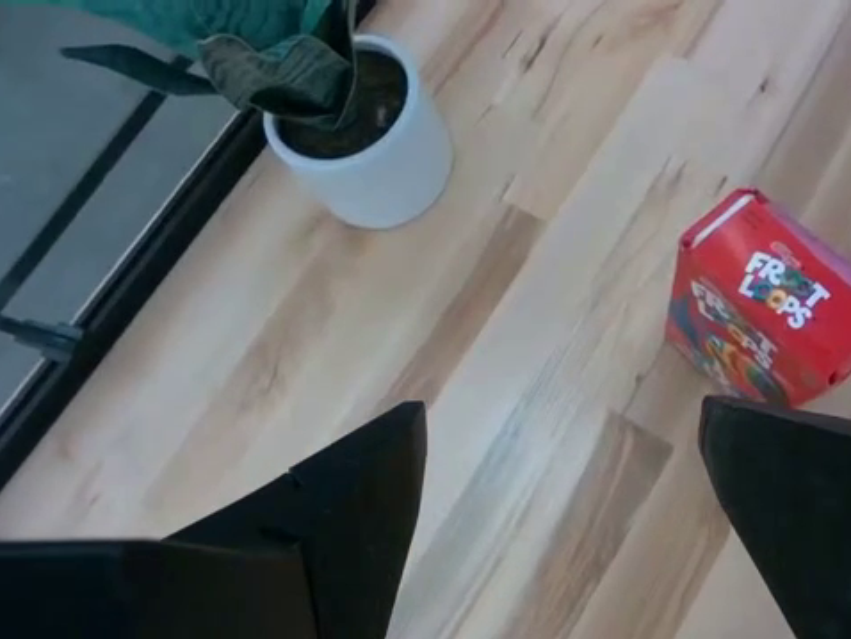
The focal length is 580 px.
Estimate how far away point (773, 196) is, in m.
0.351
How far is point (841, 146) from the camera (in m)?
0.353
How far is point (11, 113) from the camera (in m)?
1.797
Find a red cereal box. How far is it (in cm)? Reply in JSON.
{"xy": [780, 317], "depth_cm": 20.8}
